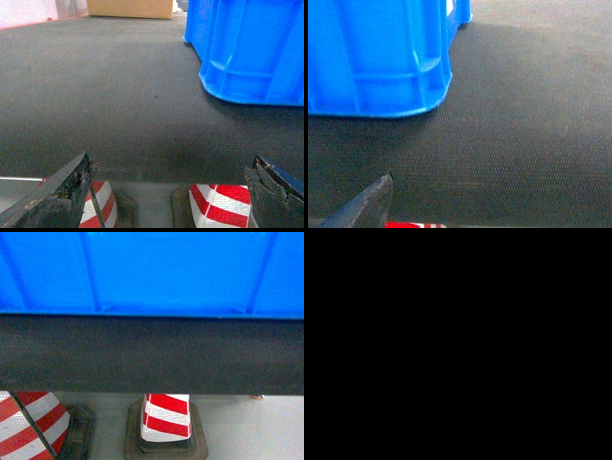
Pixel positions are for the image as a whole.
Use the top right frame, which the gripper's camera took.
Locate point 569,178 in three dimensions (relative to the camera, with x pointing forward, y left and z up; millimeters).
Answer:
(173, -71, -41)

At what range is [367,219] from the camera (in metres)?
0.082

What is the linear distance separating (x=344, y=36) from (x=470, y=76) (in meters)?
0.129

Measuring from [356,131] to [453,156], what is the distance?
69 mm

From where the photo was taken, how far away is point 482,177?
0.570 feet

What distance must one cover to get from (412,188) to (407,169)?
0.49 inches

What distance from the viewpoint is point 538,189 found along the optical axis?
172 mm

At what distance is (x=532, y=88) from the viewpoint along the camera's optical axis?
24.5 cm

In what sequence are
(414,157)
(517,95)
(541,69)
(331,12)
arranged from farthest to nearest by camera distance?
(541,69) → (517,95) → (414,157) → (331,12)

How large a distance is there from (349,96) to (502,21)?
38.2cm

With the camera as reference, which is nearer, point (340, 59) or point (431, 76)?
point (340, 59)

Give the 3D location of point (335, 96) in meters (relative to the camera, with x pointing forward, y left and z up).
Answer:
(0.188, 0.083, 0.011)

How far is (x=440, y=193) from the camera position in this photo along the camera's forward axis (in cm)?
17.4

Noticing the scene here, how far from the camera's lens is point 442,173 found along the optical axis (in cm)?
17.5

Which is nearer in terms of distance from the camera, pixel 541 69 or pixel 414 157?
pixel 414 157

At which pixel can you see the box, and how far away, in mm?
[349,29], 159 mm

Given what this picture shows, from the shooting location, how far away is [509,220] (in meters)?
0.181

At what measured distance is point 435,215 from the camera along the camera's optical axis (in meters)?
0.181
